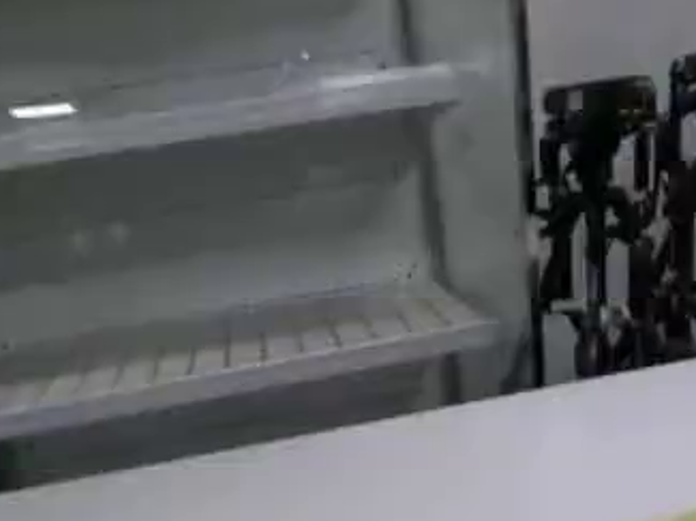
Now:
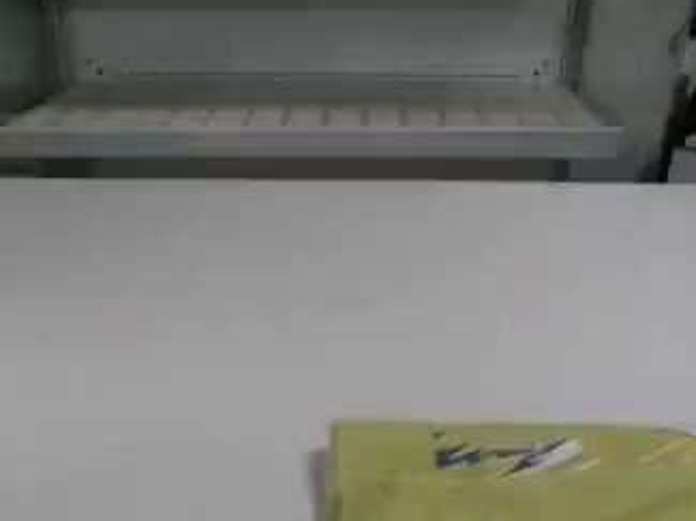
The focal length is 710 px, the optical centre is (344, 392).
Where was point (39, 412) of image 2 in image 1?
out of view
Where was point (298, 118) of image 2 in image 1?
[202, 361]
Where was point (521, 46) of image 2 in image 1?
[389, 255]
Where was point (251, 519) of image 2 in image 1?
out of view
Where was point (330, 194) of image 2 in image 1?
[251, 460]
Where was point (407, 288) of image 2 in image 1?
out of view
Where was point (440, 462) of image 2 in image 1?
out of view
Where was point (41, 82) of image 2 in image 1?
out of view
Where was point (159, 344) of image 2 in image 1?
out of view
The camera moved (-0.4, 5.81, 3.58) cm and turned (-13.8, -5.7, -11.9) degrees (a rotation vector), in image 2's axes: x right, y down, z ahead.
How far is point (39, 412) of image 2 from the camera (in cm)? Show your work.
Match in image 1: out of view, so can't triangulate
Depth ≈ 30.0 cm
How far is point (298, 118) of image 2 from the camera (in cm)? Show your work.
Match in image 1: (202, 361)
Lens distortion: small
Corrected for the turn = (202, 361) rotated by (13.8, 5.7, 11.9) degrees = (297, 165)
Disparity in y = 165 − 118 = 47 px
Pixels from centre = 165 − 392 = -227 px
Depth = (focal length × move down − pixels from centre × move ahead) ÷ disparity = (710 × 5.81 − (-227) × 3.58) ÷ 47 = (4125.1 − (-812.66)) ÷ 47 = 4937.76 ÷ 47 = 105.1 cm
